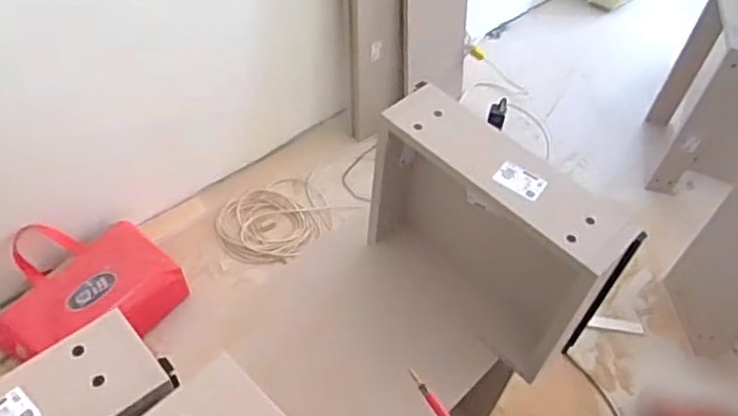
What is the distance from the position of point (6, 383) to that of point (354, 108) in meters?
1.612

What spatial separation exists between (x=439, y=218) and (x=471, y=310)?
15.6cm

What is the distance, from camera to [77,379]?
607 mm

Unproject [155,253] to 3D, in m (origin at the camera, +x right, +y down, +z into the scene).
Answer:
(-0.532, 0.113, 1.617)

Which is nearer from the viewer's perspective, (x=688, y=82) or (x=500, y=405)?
(x=500, y=405)

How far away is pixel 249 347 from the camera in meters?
1.107

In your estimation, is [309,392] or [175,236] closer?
[309,392]

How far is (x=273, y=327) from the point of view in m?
1.113

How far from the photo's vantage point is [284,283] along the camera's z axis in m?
1.119

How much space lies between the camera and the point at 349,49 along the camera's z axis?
6.665 feet

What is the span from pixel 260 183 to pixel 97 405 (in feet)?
4.682

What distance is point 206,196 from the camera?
1.952m

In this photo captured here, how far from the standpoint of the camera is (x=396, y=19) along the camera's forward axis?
2.036m

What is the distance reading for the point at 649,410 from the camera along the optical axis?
1.699m

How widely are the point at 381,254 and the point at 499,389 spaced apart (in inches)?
21.64

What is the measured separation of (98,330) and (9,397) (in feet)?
0.305

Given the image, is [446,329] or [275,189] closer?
[446,329]

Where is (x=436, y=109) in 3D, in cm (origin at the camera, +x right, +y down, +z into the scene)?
(9.3, -13.5, 88.7)

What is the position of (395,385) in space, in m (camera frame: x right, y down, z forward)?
(0.044, 0.299, 1.084)

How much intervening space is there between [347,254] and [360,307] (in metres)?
0.093

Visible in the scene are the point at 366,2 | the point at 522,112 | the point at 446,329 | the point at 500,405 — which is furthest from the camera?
the point at 522,112

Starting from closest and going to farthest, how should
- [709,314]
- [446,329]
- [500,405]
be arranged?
[446,329] < [500,405] < [709,314]

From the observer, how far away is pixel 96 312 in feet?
5.139
